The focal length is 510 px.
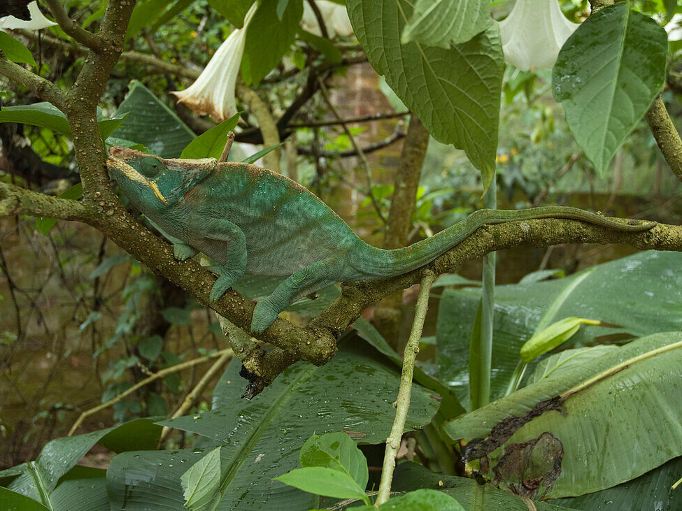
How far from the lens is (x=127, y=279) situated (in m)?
2.56

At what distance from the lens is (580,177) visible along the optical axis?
5408 millimetres

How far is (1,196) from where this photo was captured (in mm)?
459

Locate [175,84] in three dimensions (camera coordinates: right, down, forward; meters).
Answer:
(-0.57, -0.59, 1.75)

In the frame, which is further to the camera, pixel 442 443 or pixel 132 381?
pixel 132 381

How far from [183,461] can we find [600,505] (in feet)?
2.34

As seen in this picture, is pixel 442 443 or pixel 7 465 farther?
pixel 7 465

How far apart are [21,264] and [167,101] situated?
161cm

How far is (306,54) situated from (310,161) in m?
0.52

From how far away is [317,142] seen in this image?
209 cm

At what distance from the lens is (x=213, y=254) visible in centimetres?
69

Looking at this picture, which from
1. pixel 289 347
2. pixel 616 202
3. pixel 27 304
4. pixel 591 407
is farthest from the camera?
pixel 616 202

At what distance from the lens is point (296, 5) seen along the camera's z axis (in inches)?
42.2

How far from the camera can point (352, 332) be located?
1176mm

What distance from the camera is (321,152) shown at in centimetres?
217

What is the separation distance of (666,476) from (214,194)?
2.90ft

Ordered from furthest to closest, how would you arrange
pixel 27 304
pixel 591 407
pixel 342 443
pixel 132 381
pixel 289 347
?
1. pixel 27 304
2. pixel 132 381
3. pixel 591 407
4. pixel 289 347
5. pixel 342 443

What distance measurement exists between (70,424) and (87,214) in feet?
8.83

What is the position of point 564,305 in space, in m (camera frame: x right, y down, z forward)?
(0.58, 0.13, 1.34)

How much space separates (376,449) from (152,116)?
869mm

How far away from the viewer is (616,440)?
88 centimetres

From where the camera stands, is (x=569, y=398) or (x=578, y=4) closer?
(x=569, y=398)

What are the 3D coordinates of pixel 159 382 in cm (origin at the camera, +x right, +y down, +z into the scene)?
(-76, 53, 214)
